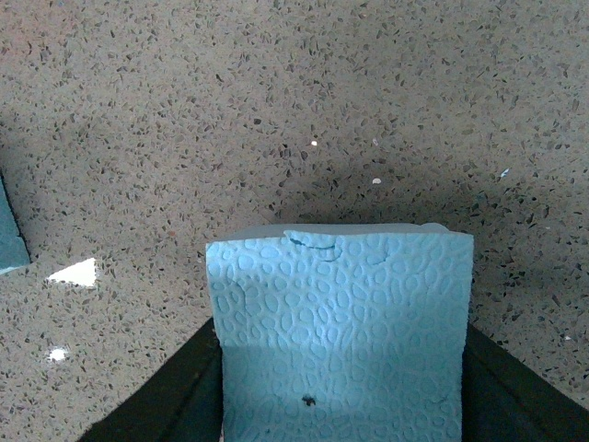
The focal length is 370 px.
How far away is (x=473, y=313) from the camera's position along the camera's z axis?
139mm

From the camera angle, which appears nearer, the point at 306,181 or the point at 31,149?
the point at 306,181

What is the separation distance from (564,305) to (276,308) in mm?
117

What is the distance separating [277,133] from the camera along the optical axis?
14.8 centimetres

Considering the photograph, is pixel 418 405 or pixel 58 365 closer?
pixel 418 405

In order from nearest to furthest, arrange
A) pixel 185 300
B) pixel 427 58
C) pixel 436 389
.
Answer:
pixel 436 389, pixel 427 58, pixel 185 300

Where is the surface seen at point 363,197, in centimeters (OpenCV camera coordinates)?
(2.7, -1.1, 14.4)

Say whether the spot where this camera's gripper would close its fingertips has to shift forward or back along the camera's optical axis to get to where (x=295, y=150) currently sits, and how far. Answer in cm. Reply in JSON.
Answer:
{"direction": "forward", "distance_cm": 4.7}

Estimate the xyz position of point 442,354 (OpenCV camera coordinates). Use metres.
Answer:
(0.032, 0.028, 0.079)

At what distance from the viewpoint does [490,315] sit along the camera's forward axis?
0.139m

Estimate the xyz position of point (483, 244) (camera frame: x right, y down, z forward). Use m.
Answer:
(0.071, 0.007, 0.137)

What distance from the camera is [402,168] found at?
0.140m

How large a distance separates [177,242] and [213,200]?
0.99 inches

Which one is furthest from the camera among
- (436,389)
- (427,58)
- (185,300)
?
(185,300)

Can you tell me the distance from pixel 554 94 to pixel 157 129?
0.154 m

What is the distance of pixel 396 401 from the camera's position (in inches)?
3.13

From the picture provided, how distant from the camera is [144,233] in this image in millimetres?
162

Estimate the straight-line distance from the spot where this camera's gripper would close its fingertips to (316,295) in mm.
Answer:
21

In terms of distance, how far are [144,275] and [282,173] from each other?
77mm

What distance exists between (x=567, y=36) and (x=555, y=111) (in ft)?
0.085

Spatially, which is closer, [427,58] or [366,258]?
[366,258]

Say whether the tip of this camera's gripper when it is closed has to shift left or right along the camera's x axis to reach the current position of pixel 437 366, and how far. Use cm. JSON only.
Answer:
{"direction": "right", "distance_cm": 2.3}

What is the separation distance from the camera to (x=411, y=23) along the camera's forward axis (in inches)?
5.38

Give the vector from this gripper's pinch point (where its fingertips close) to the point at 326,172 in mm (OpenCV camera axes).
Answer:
(4, -43, 45)

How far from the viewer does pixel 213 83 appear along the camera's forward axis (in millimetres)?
152

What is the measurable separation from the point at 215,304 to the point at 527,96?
13.0cm

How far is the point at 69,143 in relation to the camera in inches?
6.52
